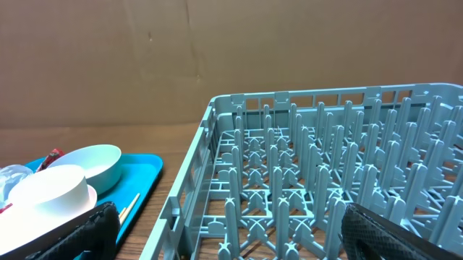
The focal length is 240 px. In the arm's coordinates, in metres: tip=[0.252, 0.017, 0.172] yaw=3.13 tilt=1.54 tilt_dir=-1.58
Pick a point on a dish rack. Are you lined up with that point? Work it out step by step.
Dish rack: at (272, 155)
Spot straight below the gripper: below the picture
Error right in the picture ≈ 0.057 m
Error up in the picture ≈ 0.244 m
Picture right, in the arm's axes = (cos(yaw), sin(yaw)) = (cos(3.13), sin(3.13)) = (-1.000, 0.012)
Picture up, in the arm's axes = (-sin(yaw), cos(yaw)) = (-0.012, -1.000)
Move = error right * picture right + error up * picture up = 0.057 * (-1.000, 0.012) + 0.244 * (-0.012, -1.000) = (-0.060, -0.243) m
Goal = tip + move = (0.252, 0.017) + (-0.060, -0.243) = (0.192, -0.226) m
Distance to move = sqrt((-0.060)^2 + (-0.243)^2) = 0.250 m
Lined up (within 0.02 m)? 0.250 >= 0.02, so no
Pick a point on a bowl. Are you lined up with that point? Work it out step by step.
Bowl: at (97, 158)
Spot straight below the gripper: below the picture
Error right in the picture ≈ -0.272 m
Error up in the picture ≈ 0.312 m
Picture right, in the arm's axes = (cos(yaw), sin(yaw)) = (cos(3.13), sin(3.13)) = (-1.000, 0.012)
Picture up, in the arm's axes = (-sin(yaw), cos(yaw)) = (-0.012, -1.000)
Move = error right * picture right + error up * picture up = -0.272 * (-1.000, 0.012) + 0.312 * (-0.012, -1.000) = (0.268, -0.315) m
Goal = tip + move = (0.252, 0.017) + (0.268, -0.315) = (0.520, -0.298) m
Distance to move = sqrt(0.268^2 + (-0.315)^2) = 0.414 m
Lined up (within 0.02 m)? 0.414 >= 0.02, so no
